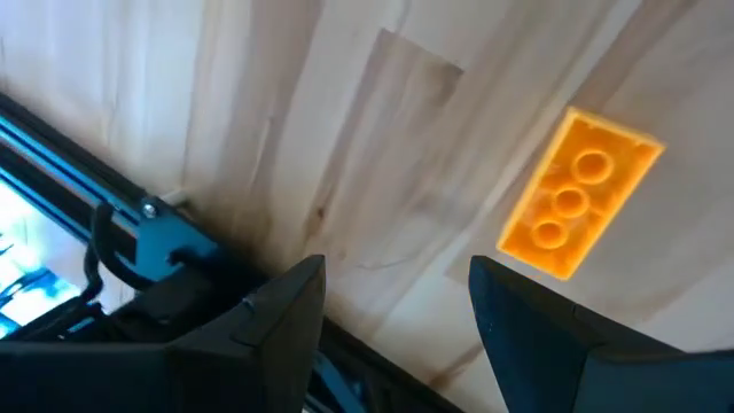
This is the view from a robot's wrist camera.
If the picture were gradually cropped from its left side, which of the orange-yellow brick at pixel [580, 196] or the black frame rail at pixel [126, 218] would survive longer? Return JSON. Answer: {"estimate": "the orange-yellow brick"}
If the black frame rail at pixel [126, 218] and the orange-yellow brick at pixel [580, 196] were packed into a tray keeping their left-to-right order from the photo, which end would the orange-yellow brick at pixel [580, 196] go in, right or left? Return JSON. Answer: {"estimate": "right"}
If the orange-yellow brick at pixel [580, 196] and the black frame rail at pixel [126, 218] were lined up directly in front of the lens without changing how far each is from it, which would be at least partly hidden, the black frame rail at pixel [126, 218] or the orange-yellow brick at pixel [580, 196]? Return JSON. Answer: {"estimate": "the black frame rail"}
